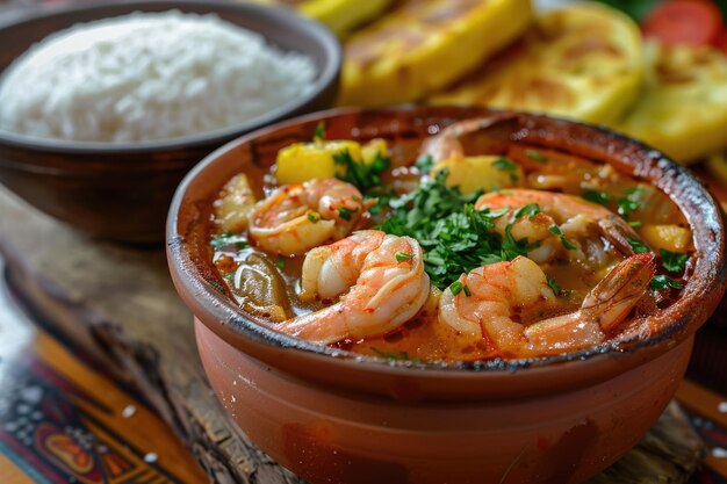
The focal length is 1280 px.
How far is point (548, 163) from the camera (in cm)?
43.7
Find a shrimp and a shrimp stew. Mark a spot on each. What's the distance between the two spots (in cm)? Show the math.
Shrimp: at (539, 297), depth ~ 36.4 cm
Shrimp stew: at (446, 247), depth ~ 38.3 cm
Difference in the image plane ~ 2.9 cm
Depth difference = 38.3 - 36.4 = 1.9 cm
Straight-line distance = sqrt(difference in the image plane**2 + depth difference**2) = sqrt(2.9**2 + 1.9**2) = 3.5 cm
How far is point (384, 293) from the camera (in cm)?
34.8
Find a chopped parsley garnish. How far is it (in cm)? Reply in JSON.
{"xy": [453, 230], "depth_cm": 38.8}
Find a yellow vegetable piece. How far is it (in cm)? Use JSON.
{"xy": [480, 173], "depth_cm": 42.3}
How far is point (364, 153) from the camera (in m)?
0.441
